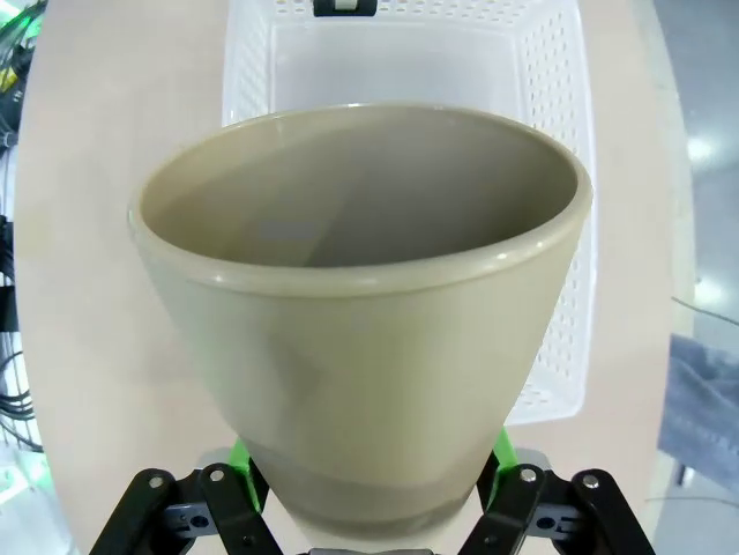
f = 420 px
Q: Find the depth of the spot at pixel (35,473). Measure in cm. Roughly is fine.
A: Approx. 41 cm.
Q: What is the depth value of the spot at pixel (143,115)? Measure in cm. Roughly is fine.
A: Approx. 27 cm.
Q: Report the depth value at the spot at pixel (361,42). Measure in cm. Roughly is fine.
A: Approx. 28 cm.
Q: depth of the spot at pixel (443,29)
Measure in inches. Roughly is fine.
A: Approx. 11 in.
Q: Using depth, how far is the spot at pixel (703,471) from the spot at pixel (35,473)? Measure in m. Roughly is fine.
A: Approx. 1.08 m.
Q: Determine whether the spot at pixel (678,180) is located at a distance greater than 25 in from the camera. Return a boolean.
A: True
